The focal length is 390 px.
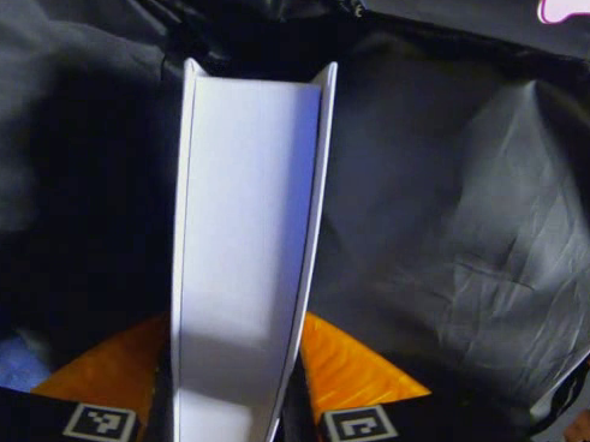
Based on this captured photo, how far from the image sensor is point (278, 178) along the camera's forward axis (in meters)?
0.096

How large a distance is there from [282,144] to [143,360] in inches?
3.29

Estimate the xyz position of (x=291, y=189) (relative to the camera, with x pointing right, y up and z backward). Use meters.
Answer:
(-0.001, 0.009, -0.097)

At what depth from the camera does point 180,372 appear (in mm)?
113

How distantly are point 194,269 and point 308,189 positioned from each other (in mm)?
39

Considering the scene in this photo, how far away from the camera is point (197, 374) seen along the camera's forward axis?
11.4 cm

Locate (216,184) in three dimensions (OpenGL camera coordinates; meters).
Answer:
(-0.020, 0.010, -0.095)

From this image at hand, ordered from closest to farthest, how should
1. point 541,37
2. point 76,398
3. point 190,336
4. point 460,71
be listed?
point 76,398, point 190,336, point 460,71, point 541,37

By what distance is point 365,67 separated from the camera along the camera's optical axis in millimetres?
159

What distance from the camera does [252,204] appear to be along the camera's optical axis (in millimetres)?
97

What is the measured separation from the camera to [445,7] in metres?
0.408

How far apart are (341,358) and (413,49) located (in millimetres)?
148

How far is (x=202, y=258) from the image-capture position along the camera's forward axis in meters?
0.100

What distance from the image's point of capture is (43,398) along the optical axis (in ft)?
0.233

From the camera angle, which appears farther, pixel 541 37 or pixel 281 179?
pixel 541 37

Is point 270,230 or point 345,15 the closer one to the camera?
point 270,230

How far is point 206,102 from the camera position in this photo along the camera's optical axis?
87 mm

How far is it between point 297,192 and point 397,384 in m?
0.069

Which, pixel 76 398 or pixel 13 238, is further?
pixel 13 238

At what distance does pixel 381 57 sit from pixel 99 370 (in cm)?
17.7

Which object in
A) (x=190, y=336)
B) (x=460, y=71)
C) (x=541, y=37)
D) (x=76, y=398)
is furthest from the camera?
(x=541, y=37)

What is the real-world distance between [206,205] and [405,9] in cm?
47.7

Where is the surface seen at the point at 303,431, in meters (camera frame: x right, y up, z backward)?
(0.005, -0.061, -0.083)
